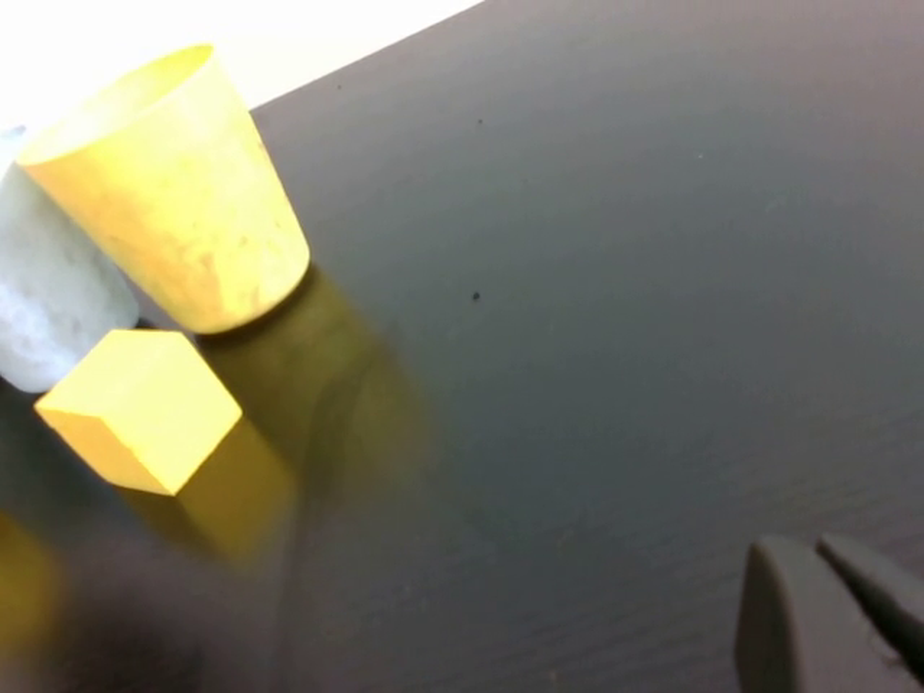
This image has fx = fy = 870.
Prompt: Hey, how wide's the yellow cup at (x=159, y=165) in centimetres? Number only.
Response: 5.7

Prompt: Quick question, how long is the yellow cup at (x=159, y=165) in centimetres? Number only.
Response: 9.5

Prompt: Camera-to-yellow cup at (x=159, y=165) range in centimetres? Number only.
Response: 24.1

